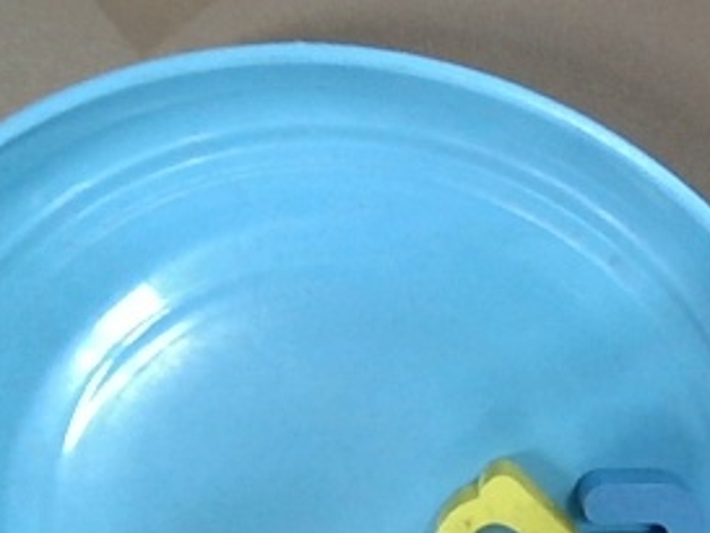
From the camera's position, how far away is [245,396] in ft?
0.652

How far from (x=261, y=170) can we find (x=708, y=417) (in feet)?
0.308

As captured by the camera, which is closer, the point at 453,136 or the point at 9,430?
the point at 453,136

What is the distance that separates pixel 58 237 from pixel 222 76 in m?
0.045

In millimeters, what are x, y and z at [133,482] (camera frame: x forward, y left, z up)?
(205, 42, -43)

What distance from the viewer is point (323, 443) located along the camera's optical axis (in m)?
0.198

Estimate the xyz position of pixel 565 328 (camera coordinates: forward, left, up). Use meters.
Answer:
(0.184, -0.039, -0.012)

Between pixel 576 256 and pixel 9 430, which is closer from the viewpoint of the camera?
pixel 576 256

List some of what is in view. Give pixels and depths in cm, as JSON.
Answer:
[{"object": "blue plate", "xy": [162, 490], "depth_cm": 20.5}]

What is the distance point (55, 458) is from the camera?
8.09 inches

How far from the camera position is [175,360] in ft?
0.653

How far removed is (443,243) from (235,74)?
46 millimetres

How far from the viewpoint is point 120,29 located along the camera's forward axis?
195 millimetres

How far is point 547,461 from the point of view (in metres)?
0.192

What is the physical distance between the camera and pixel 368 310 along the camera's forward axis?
0.191m

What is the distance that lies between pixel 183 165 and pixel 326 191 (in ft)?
0.082

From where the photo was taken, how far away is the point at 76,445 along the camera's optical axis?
20.5cm
